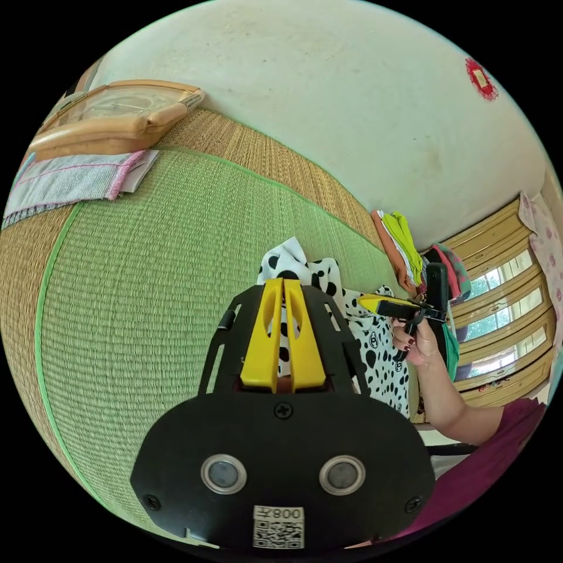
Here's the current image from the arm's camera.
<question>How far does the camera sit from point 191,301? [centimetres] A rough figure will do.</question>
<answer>Around 14 cm.</answer>
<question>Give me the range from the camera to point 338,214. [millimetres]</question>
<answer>Around 423 mm.</answer>
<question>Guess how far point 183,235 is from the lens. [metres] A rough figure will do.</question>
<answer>Around 0.15 m.</answer>
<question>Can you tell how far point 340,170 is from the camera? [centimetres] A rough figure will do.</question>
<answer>Around 51 cm.</answer>
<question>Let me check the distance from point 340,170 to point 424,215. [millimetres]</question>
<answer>Around 708 mm.</answer>
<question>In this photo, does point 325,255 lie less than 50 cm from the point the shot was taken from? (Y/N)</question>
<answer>Y.</answer>
